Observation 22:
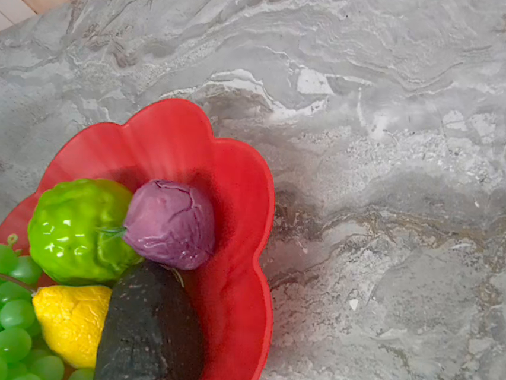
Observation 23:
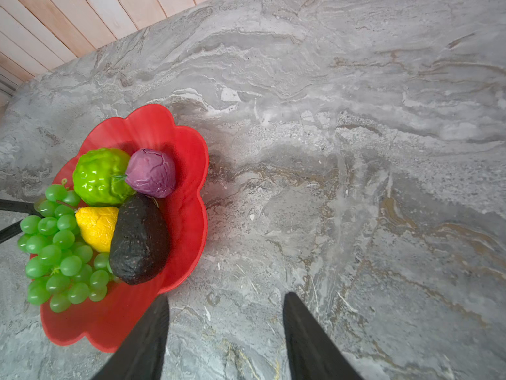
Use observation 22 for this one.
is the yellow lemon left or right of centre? left
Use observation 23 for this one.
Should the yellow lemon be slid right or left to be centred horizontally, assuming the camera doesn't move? right
